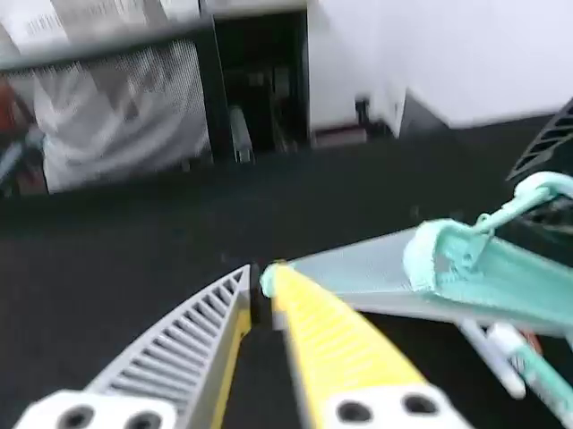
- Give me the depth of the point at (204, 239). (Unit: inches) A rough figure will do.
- About 16 inches from the camera.
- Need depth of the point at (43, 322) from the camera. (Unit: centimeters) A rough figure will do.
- 36 centimeters from the camera.
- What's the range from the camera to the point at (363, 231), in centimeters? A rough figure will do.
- Roughly 41 centimeters.
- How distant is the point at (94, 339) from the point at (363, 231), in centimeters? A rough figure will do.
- Roughly 26 centimeters.
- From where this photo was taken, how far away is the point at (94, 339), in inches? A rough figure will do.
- Maybe 13 inches.
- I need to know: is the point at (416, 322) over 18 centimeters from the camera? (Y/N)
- Y
